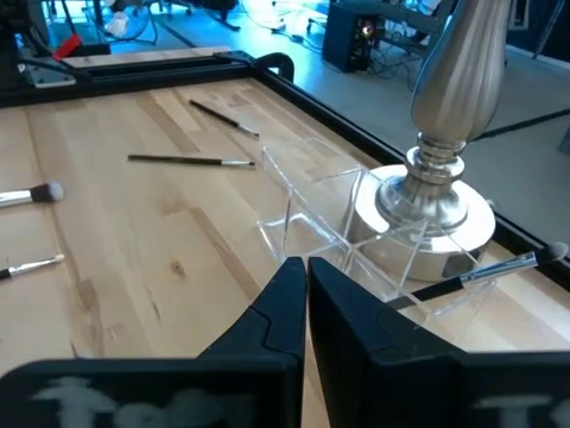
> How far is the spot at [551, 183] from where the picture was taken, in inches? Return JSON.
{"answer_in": 85.4}
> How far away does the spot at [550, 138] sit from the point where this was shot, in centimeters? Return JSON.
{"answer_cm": 265.4}
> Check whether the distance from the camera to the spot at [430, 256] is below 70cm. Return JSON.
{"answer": true}
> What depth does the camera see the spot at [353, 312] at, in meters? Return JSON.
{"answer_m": 0.072}
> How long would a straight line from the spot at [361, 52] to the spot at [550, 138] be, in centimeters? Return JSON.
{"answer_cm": 156.8}
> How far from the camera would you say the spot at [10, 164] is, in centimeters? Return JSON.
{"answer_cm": 39.2}
